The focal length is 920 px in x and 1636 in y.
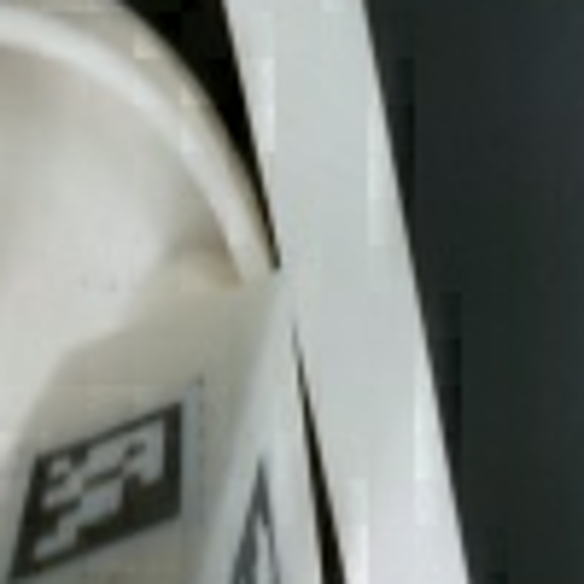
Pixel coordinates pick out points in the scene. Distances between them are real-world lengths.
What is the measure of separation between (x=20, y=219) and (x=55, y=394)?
3.4cm

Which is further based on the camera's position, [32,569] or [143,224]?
[143,224]

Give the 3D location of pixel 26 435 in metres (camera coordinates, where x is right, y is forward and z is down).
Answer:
(-0.037, 0.130, 0.011)

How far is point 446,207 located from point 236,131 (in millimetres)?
43

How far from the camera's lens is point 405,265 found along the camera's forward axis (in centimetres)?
15.0

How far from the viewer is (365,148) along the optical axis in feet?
0.48

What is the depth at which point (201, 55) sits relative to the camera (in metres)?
0.17

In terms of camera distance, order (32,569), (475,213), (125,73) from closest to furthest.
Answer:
(32,569) → (125,73) → (475,213)

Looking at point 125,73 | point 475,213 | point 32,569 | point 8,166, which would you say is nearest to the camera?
point 32,569

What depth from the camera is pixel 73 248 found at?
165mm

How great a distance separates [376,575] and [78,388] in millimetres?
55

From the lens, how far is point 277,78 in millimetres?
142

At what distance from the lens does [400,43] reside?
6.89 inches

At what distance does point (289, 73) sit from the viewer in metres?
0.14

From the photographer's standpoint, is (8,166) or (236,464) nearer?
(236,464)

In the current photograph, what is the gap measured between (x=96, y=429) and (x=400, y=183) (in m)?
0.07

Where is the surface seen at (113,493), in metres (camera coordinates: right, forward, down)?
(-0.022, 0.114, 0.014)

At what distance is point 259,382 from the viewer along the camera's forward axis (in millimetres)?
126

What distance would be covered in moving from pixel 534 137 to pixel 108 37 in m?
0.09

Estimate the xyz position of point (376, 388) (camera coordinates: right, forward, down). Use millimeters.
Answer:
(14, 153, 9)

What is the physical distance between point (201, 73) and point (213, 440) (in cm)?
6.6

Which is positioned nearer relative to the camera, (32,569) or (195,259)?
(32,569)

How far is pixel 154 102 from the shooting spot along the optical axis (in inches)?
5.57
